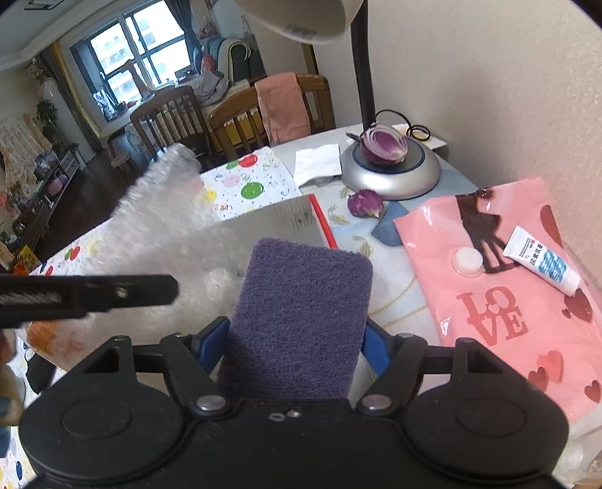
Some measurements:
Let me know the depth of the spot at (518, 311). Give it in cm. 23 cm
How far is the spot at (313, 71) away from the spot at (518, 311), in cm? 200 cm
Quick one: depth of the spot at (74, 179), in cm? 314 cm
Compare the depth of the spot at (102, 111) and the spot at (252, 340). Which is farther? the spot at (102, 111)
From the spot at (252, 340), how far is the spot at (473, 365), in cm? 9 cm
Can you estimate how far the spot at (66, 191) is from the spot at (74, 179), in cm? 34 cm
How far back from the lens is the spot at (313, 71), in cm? 168 cm
